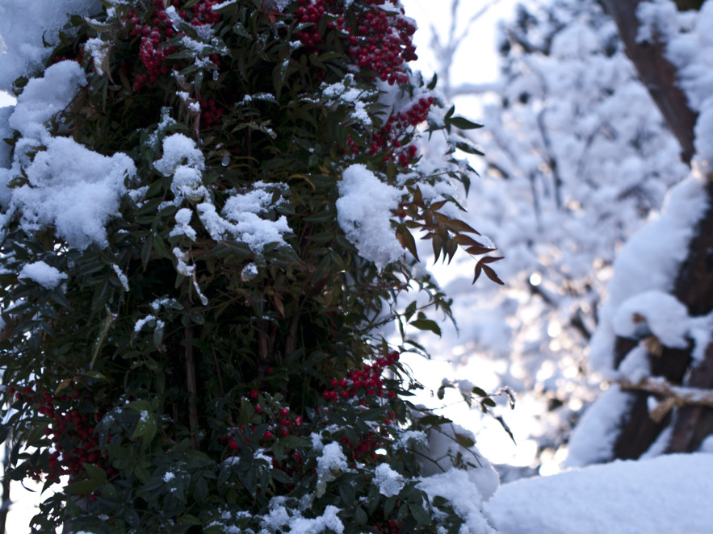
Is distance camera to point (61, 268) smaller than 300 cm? Yes.
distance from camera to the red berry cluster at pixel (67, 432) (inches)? 65.1 in.
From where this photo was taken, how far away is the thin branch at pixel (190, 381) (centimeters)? 165.9 cm.
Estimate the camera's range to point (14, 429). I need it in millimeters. 1640 mm.
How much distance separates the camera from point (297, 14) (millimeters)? 1670 mm.
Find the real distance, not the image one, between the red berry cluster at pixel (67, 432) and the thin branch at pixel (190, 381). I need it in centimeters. 24.3 cm.
